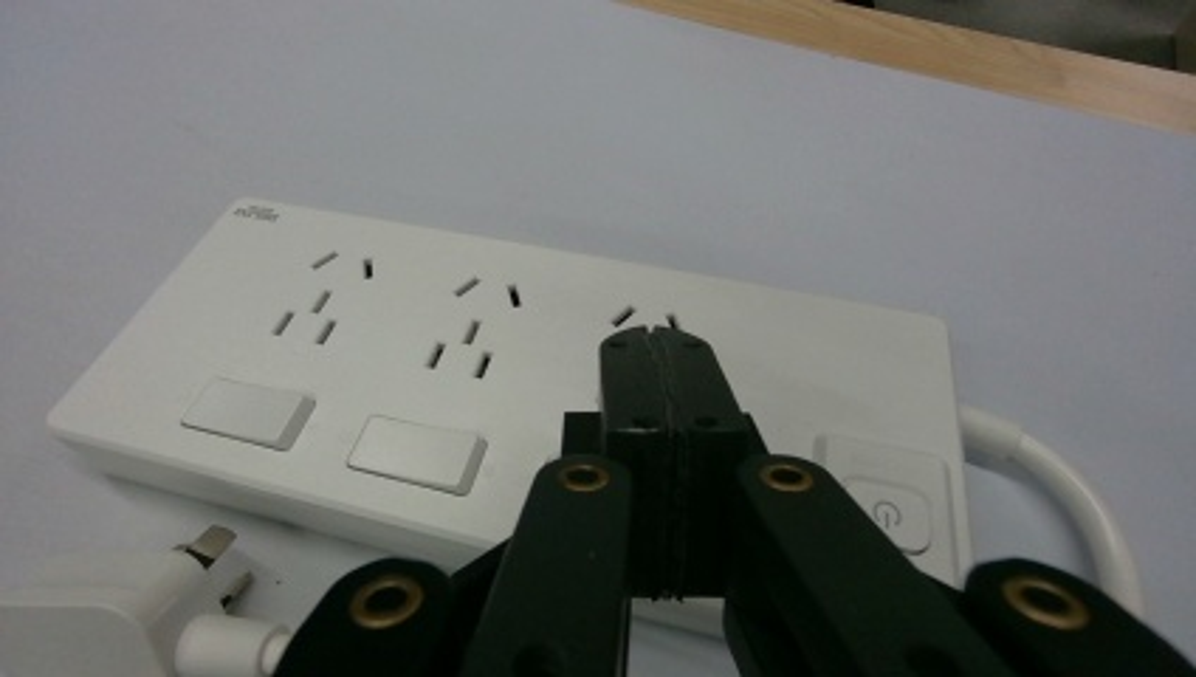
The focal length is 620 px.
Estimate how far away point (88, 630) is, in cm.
10.8
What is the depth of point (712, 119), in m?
0.252
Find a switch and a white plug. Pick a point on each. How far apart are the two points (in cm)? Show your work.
Switch: at (246, 413), depth ~ 14.4 cm
White plug: at (117, 610), depth ~ 10.6 cm
Gap in the image plane ~ 3.0 cm
Depth gap = 14.4 - 10.6 = 3.8 cm
Total distance = sqrt(gap in the image plane**2 + depth gap**2) = sqrt(3.0**2 + 3.8**2) = 4.8 cm
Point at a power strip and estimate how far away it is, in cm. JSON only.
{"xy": [345, 373], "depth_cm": 15.2}
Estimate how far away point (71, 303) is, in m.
0.198
